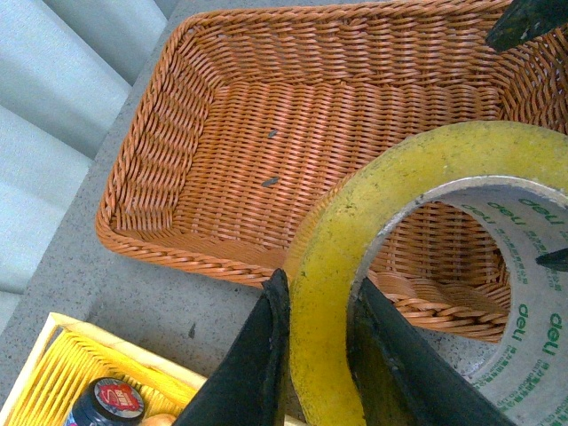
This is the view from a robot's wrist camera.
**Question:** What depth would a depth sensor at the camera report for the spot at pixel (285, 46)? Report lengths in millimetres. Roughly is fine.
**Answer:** 327

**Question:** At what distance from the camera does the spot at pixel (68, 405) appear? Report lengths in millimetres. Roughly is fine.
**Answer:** 276

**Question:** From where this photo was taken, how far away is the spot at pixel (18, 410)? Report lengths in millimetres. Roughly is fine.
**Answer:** 253

